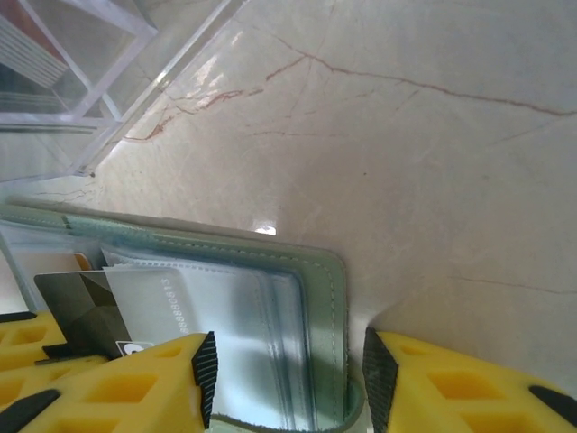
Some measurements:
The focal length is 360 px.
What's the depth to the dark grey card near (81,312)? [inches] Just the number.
4.7
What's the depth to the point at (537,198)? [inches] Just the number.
2.4
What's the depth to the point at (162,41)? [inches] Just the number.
3.3
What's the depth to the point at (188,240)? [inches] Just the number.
4.2
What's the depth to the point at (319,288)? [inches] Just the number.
3.6
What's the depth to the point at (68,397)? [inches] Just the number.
2.4
